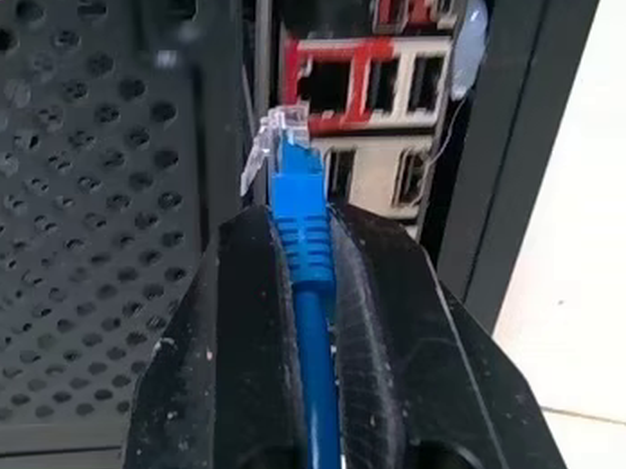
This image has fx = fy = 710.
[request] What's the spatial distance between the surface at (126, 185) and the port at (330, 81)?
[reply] About 4.1 cm.
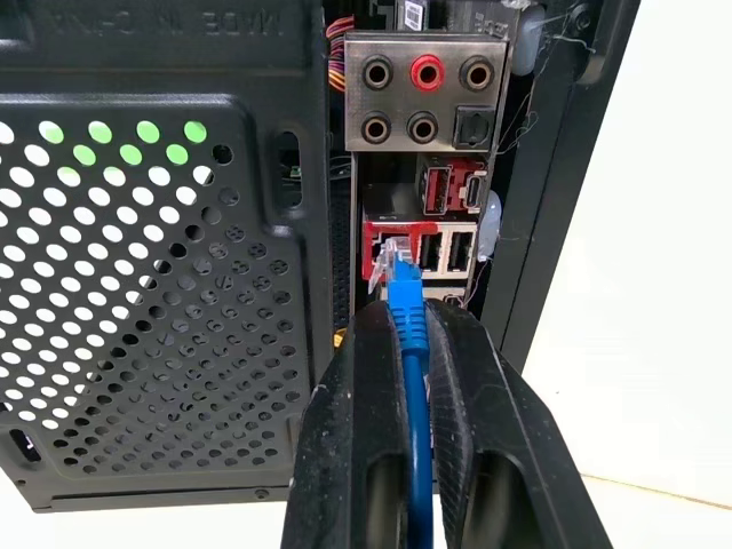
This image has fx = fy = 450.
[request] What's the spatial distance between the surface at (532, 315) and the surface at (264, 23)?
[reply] About 11.3 cm.
